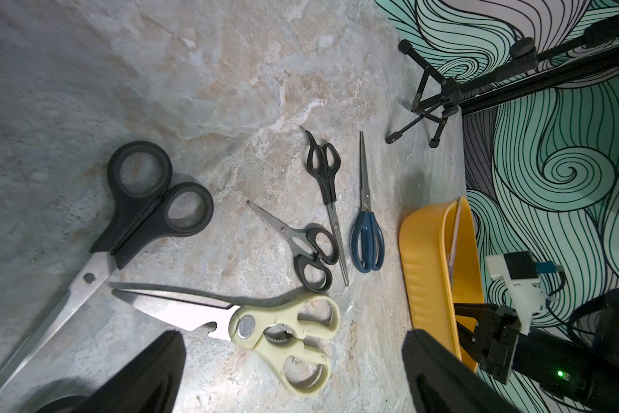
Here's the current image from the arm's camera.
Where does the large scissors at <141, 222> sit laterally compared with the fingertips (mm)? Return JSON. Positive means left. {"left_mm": 92}
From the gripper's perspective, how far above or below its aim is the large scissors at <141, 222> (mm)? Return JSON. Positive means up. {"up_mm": 19}
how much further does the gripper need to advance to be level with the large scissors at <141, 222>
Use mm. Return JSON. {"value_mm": 59}
